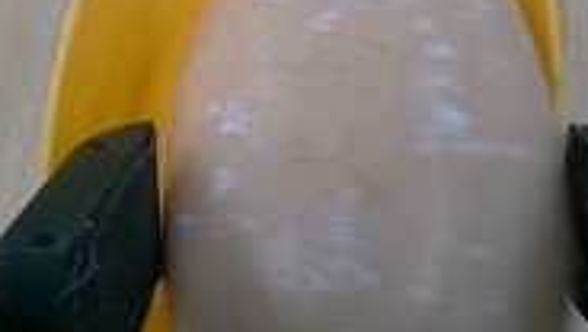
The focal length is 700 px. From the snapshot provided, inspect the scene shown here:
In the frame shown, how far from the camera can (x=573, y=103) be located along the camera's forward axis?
160 millimetres

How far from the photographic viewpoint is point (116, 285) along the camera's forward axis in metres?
0.079

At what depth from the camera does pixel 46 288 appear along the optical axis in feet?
0.220

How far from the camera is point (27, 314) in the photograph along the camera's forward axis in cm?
6.8

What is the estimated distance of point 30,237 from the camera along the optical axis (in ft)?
0.226

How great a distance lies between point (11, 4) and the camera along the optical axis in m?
0.160

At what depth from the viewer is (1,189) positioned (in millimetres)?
156

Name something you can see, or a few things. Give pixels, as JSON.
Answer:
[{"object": "egg", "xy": [365, 196]}]
